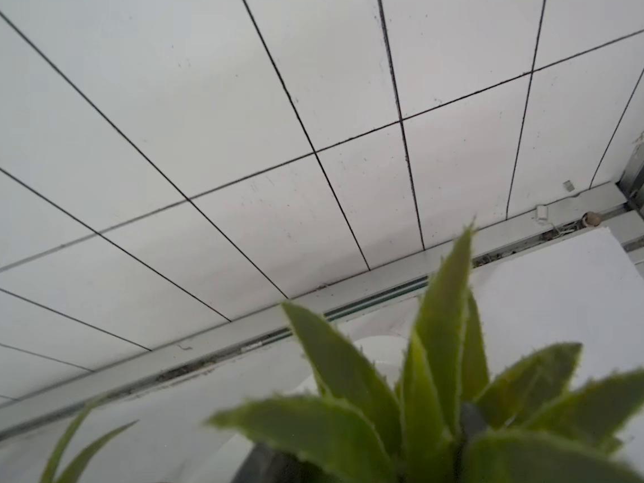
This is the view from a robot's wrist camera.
**Question:** What depth does the camera see the spot at pixel [126, 208] at? Tell me briefly.
**Answer:** Looks like 0.228 metres.

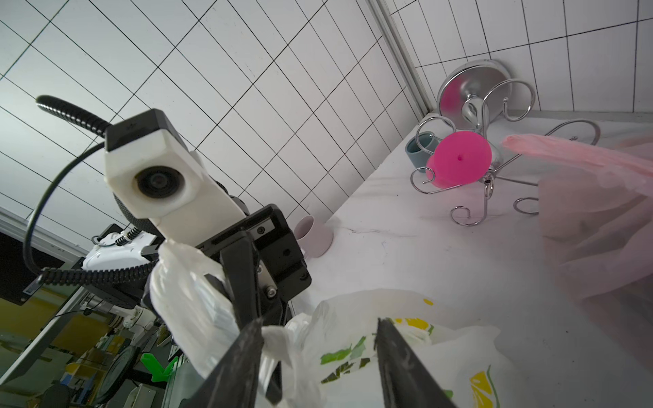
**Question:** What depth does the camera see the pink cup at [459, 158] at? Tell me briefly.
**Answer:** Looks like 0.353 metres.

